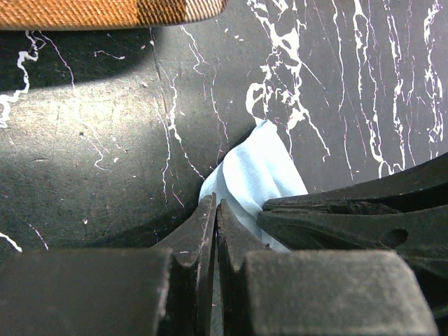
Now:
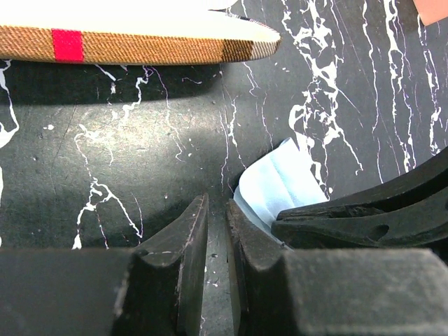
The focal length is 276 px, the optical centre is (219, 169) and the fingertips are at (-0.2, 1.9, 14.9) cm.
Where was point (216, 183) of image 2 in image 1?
[157, 193]
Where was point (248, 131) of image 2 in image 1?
[195, 121]
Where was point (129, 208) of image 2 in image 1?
[29, 246]
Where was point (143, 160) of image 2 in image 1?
[43, 175]
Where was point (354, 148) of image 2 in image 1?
[320, 130]
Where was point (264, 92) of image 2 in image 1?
[212, 68]
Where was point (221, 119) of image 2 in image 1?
[157, 107]
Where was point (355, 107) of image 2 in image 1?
[321, 83]
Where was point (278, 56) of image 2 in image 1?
[229, 20]
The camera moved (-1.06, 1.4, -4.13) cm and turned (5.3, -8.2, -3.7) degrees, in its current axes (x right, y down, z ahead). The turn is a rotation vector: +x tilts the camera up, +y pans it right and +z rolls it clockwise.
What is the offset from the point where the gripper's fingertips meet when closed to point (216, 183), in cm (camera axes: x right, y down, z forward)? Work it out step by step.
Match in image 1: (157, 193)
Lens distortion: small
Without the rotation = (157, 193) rotated by (-5.3, 8.2, 3.7) degrees = (195, 215)
Parallax in y = 215 - 183 = 32 px
Pixels from centre = 215 - 169 = 46 px
Depth = (focal length * move down - pixels from centre * move ahead) / parallax = (276 * 1.4 - 46 * (-4.13)) / 32 = (386.4 - (-189.98)) / 32 = 576.38 / 32 = 18.0 cm
Right of the camera = (x - centre x) * depth / focal length = (216 - 219) * 18.0 / 276 = -0.2 cm
Down from the camera = (y - centre y) * depth / focal length = (183 - 169) * 18.0 / 276 = 0.9 cm
Offset = (right, down, depth) - fingertips = (-0.2, 0.9, 18.0) - (-0.2, 1.9, 14.9) = (0.0, -1.0, 3.1) cm
Between the fingers? no
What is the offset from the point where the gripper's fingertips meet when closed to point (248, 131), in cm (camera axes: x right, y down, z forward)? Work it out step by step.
Match in image 1: (195, 121)
Lens distortion: small
Without the rotation = (195, 121) rotated by (-5.3, 8.2, 3.7) degrees = (237, 147)
Parallax in y = 147 - 131 = 16 px
Pixels from centre = 147 - 169 = -22 px
Depth = (focal length * move down - pixels from centre * move ahead) / parallax = (276 * 1.4 - (-22) * (-4.13)) / 16 = (386.4 - 90.86) / 16 = 295.54 / 16 = 18.5 cm
Right of the camera = (x - centre x) * depth / focal length = (248 - 219) * 18.5 / 276 = 1.9 cm
Down from the camera = (y - centre y) * depth / focal length = (131 - 169) * 18.5 / 276 = -2.5 cm
Offset = (right, down, depth) - fingertips = (1.9, -2.5, 18.5) - (-0.2, 1.9, 14.9) = (2.1, -4.4, 3.6) cm
Between the fingers? no
